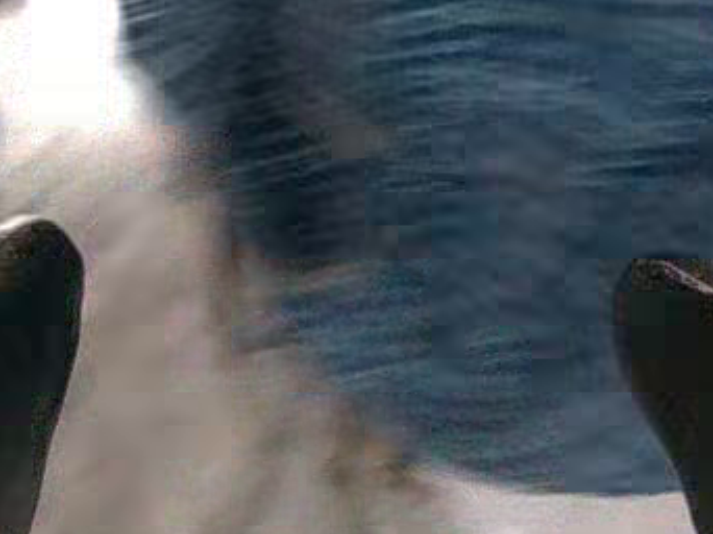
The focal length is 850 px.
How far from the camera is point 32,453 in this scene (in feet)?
0.278

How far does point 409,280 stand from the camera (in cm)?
37.5

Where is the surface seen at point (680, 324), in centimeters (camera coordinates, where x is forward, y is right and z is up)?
(9.1, 3.4, -0.6)

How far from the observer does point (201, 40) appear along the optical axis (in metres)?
0.408

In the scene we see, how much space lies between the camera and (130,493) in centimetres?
84.3

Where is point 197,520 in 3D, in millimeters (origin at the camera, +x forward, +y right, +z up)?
(825, -156, -246)

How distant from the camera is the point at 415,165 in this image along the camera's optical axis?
1.094 feet

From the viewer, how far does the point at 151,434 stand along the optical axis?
2.913 ft

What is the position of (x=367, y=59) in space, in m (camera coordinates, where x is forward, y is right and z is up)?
(0.323, 0.004, 0.080)

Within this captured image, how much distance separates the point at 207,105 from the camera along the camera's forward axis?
41.8 centimetres

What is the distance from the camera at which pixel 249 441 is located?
0.885m

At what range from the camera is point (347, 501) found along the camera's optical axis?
84.1cm
